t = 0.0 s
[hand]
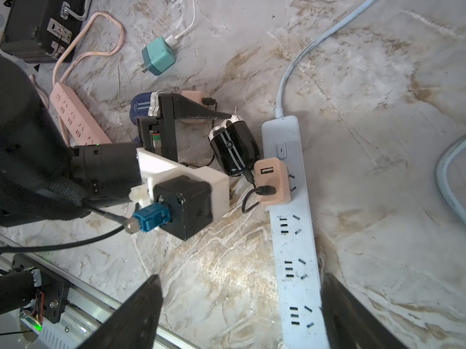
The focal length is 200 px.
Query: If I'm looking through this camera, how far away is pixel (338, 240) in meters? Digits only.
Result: 0.212
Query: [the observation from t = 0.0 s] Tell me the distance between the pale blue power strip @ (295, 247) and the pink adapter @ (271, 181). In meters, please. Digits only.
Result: 0.078
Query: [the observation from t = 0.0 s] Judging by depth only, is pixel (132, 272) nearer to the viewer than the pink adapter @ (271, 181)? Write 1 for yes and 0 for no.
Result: 0
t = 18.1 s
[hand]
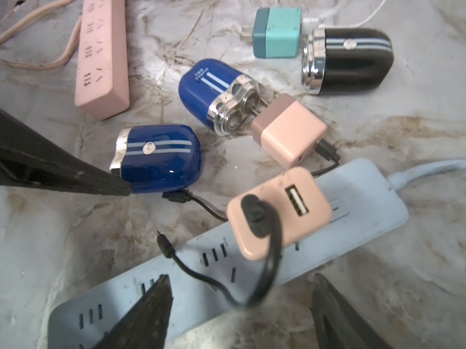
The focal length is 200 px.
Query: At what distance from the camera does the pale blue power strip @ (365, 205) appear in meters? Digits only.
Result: 0.112
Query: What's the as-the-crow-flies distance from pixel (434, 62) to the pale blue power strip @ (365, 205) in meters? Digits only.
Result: 0.165
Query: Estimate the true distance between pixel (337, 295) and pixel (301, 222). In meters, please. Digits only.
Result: 0.032
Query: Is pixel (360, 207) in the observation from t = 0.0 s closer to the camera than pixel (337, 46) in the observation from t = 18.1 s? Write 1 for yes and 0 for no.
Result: 0
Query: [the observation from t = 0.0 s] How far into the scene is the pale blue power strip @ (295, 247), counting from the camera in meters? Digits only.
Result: 0.204
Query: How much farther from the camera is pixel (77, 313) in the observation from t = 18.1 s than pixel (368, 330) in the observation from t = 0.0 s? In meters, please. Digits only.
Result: 0.066
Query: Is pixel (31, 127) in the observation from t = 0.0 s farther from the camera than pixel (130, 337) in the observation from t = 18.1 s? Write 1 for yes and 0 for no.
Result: 1
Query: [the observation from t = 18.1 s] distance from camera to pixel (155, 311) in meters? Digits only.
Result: 0.079
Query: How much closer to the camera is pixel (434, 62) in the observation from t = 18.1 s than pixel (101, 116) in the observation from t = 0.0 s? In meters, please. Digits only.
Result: 0.244
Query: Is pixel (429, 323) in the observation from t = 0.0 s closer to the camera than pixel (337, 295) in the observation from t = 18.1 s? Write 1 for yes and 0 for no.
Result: 0
